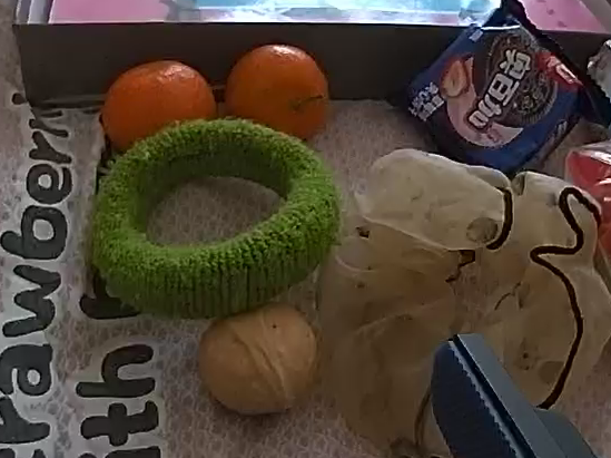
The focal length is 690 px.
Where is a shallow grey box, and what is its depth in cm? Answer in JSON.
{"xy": [40, 51], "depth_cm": 25.9}
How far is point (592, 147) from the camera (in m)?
0.21
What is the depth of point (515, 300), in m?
0.17
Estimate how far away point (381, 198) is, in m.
0.19
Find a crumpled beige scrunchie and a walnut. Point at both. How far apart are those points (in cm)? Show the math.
Crumpled beige scrunchie: at (452, 274), depth: about 17.8 cm
Walnut: at (257, 358), depth: about 17.6 cm
Difference in the image plane: about 5.8 cm
Depth difference = 17.8 - 17.6 = 0.2 cm
Distance = sqrt(difference in the image plane^2 + depth difference^2) = sqrt(5.8^2 + 0.2^2) = 5.8 cm
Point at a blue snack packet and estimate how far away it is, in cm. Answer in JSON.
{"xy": [502, 96], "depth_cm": 23.8}
